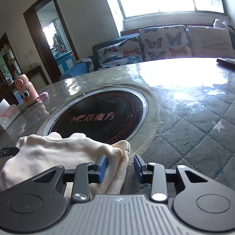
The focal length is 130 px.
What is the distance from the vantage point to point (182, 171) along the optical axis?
0.075 metres

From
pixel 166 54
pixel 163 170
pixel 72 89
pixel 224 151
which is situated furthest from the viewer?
pixel 166 54

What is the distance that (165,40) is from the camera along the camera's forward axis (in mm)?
1377

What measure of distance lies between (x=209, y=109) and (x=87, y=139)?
0.224 m

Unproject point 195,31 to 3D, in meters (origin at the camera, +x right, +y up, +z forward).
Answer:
(0.949, 1.078, 1.199)

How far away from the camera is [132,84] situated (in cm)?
37.1

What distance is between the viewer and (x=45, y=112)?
16.07 inches

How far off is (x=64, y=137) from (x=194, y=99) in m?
0.284

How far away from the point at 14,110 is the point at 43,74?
8.079 feet

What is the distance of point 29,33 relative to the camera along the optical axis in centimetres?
188.1

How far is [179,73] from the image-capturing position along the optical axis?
13.97 inches

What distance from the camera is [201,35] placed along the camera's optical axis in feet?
3.878

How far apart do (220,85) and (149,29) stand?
1548 mm

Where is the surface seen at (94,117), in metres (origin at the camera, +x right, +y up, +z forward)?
(-0.051, -0.001, 0.295)

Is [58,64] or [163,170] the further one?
[58,64]

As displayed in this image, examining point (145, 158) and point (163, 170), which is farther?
point (145, 158)

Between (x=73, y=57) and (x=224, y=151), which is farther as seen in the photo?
(x=73, y=57)

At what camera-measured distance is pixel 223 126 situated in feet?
0.550

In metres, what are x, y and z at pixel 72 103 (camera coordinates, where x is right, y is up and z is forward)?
(-0.136, 0.042, 0.390)

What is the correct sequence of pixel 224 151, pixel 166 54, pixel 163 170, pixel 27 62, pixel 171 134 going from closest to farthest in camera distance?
pixel 163 170, pixel 224 151, pixel 171 134, pixel 166 54, pixel 27 62

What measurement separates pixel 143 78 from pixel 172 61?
17.9 centimetres

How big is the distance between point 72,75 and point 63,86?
0.967m

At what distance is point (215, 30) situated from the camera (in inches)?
41.82
